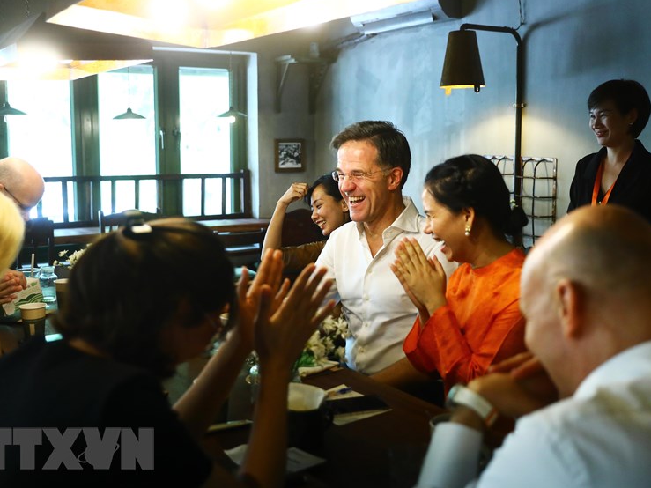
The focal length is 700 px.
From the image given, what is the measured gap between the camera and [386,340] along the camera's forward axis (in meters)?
2.49

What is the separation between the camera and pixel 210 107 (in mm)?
7322

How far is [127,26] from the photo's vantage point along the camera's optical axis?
7.32ft

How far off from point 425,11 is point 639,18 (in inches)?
75.6

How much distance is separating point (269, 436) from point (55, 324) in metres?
0.43

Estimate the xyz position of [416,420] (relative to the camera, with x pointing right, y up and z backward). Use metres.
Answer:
(0.22, -0.44, -1.73)

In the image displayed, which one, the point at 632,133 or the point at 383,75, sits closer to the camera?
the point at 632,133

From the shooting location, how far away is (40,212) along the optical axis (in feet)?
21.5

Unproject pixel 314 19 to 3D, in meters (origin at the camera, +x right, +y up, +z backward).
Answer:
(-0.03, 0.66, -2.05)

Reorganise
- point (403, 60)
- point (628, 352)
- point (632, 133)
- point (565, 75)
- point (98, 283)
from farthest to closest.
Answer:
1. point (403, 60)
2. point (565, 75)
3. point (632, 133)
4. point (98, 283)
5. point (628, 352)

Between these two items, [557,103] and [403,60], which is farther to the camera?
[403,60]

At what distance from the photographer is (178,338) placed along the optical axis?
1.19 metres

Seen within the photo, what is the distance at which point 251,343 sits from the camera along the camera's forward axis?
5.07 feet

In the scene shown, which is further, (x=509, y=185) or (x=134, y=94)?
(x=134, y=94)

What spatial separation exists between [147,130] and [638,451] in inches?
262

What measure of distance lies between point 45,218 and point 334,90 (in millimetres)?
3411

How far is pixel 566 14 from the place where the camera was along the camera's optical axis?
442cm

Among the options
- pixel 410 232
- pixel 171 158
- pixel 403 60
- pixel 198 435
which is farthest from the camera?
pixel 171 158

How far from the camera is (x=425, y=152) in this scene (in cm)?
581

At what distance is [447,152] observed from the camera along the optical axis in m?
5.57

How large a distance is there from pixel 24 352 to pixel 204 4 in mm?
1495

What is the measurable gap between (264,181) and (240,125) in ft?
2.24

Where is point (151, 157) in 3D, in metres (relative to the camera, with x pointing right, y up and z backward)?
(-1.75, 0.88, -7.05)
